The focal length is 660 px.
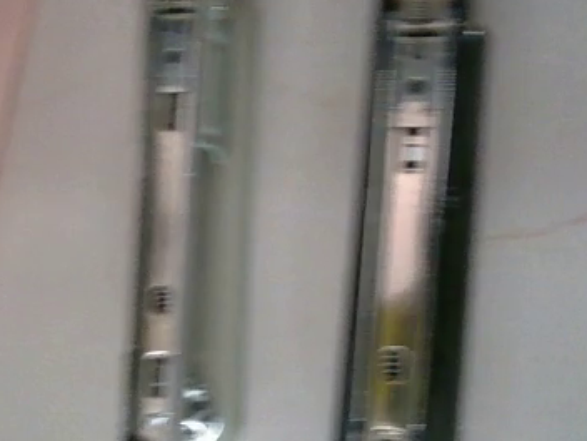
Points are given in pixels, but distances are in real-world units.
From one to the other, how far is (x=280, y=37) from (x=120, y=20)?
5.9 centimetres

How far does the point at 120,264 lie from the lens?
227 mm

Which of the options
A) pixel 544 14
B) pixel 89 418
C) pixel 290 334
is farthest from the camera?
pixel 89 418

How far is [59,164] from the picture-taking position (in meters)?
0.234

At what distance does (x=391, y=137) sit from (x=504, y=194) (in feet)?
0.132

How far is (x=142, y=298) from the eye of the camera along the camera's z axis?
7.52 inches

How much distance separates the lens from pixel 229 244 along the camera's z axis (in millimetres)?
209

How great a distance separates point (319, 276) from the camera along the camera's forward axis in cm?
20.6

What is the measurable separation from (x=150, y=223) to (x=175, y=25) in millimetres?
57

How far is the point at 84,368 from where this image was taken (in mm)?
232

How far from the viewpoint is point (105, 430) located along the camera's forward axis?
0.230 m

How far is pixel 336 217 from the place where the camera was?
8.06 inches

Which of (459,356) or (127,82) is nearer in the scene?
(459,356)

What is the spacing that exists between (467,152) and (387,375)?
62 mm

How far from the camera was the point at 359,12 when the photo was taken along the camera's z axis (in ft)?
0.663

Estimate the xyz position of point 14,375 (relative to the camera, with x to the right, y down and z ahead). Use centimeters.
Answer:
(-10.9, 6.0, 24.2)

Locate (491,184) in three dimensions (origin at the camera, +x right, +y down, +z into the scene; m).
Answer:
(0.055, -0.010, 0.192)

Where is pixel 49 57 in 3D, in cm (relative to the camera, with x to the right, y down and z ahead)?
(-8.9, -5.9, 23.4)

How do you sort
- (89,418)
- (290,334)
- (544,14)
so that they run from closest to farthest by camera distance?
(544,14), (290,334), (89,418)

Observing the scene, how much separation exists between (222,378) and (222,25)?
10.9 cm

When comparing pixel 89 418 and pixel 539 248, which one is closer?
pixel 539 248

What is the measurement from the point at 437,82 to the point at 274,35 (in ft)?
0.207

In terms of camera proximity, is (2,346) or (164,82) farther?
(2,346)
